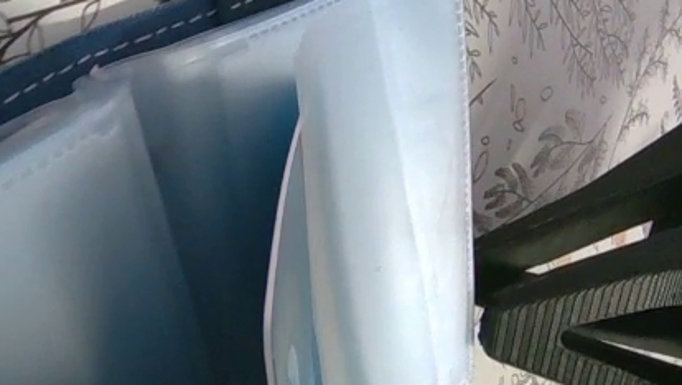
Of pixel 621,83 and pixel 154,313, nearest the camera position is pixel 154,313.
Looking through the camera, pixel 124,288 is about 0.078 metres away.
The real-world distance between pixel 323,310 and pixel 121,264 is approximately 0.043 metres.
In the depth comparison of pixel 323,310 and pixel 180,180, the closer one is pixel 180,180.
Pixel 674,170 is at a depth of 0.171 metres.
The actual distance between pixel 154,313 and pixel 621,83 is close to 0.210 metres.
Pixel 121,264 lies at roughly 0.077 metres from the camera.
